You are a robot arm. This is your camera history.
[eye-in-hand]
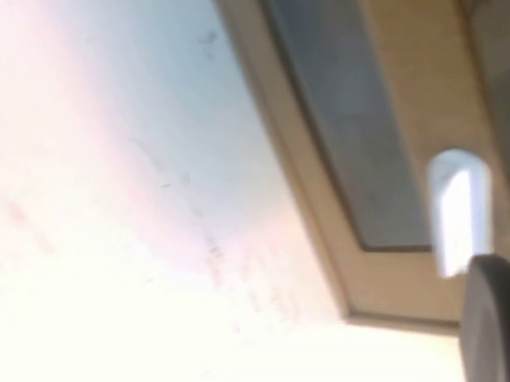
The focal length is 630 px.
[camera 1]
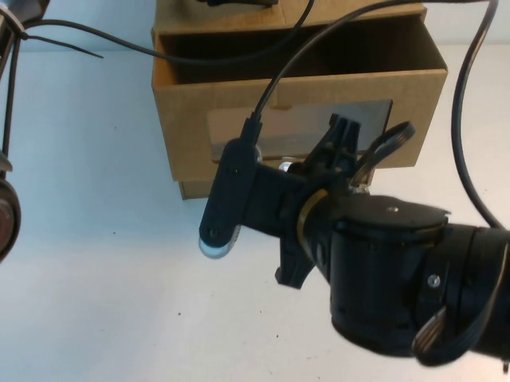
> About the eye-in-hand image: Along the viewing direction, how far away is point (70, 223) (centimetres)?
Point (70, 223) lies at roughly 28.2 cm from the camera.
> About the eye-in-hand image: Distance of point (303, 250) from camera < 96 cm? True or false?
true
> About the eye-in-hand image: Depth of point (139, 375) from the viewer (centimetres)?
Looking through the camera, point (139, 375) is about 30.0 cm away.
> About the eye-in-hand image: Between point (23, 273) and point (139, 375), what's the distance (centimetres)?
Point (23, 273) and point (139, 375) sit about 7.5 cm from each other.
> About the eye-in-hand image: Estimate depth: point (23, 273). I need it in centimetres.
Relative to the camera, point (23, 273) sits at a depth of 26.6 cm.
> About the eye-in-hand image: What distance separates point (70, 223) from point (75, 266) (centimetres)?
distance from point (70, 223) to point (75, 266) is roughly 1.9 cm
